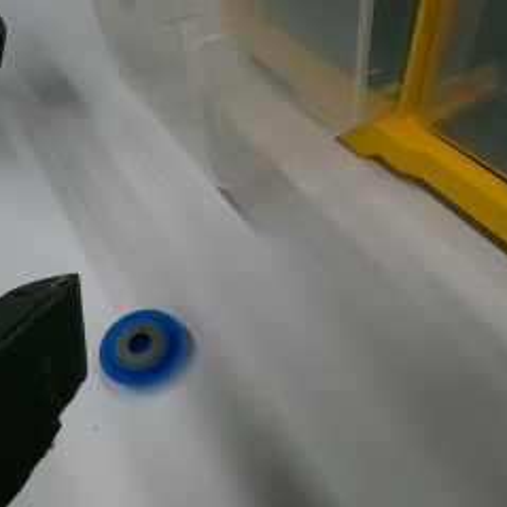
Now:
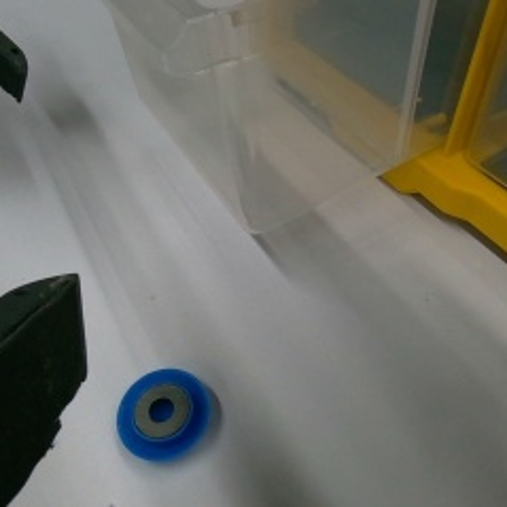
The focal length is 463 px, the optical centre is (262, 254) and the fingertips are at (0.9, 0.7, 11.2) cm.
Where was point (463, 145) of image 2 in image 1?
[415, 108]
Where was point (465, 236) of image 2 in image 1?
[419, 192]
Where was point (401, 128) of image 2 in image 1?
[356, 92]
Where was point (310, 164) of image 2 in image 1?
[271, 123]
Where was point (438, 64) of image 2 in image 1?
[390, 39]
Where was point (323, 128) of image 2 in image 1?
[288, 98]
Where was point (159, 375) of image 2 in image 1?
[137, 315]
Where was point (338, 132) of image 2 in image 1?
[302, 101]
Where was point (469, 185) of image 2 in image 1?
[421, 143]
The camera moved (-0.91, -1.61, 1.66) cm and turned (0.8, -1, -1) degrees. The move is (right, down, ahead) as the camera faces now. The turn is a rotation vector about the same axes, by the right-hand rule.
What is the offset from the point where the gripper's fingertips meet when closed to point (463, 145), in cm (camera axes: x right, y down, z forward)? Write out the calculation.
Match in image 1: (415, 108)
Lens distortion: small
With the camera's turn undone = (415, 108) rotated by (-0.8, 1, 1) degrees = (426, 117)
Parallax in x = 426 − 463 = -37 px
Pixels from centre = 426 − 262 = 164 px
Depth = (focal length × move right − pixels from centre × move ahead) / parallax = (463 × (-0.91) − 164 × 1.66) / (-37) = (-421.33 − 272.24) / (-37) = -693.57 / (-37) = 18.7 cm
Right of the camera = (x − centre x) × depth / focal length = (463 − 262) × 18.7 / 463 = 8.1 cm
Down from the camera = (y − centre y) × depth / focal length = (145 − 254) × 18.7 / 463 = -4.4 cm
From the fingertips = (right, down, depth) − fingertips = (8.1, -4.4, 18.7) − (0.9, 0.7, 11.2) = (7.2, -5.1, 7.5) cm
Between the fingers? no
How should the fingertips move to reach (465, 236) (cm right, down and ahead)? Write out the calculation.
Match in image 1: (419, 192)
Lens distortion: small
With the camera's turn undone = (419, 192) rotated by (-0.8, 1, 1) degrees = (429, 201)
Parallax in x = 429 − 465 = -36 px
Pixels from centre = 429 − 262 = 167 px
Depth = (focal length × move right − pixels from centre × move ahead) / parallax = (463 × (-0.91) − 167 × 1.66) / (-36) = (-421.33 − 277.22) / (-36) = -698.55 / (-36) = 19.4 cm
Right of the camera = (x − centre x) × depth / focal length = (465 − 262) × 19.4 / 463 = 8.5 cm
Down from the camera = (y − centre y) × depth / focal length = (236 − 254) × 19.4 / 463 = -0.8 cm
From the fingertips = (right, down, depth) − fingertips = (8.5, -0.8, 19.4) − (0.9, 0.7, 11.2) = (7.6, -1.5, 8.2) cm
Between the fingers? no
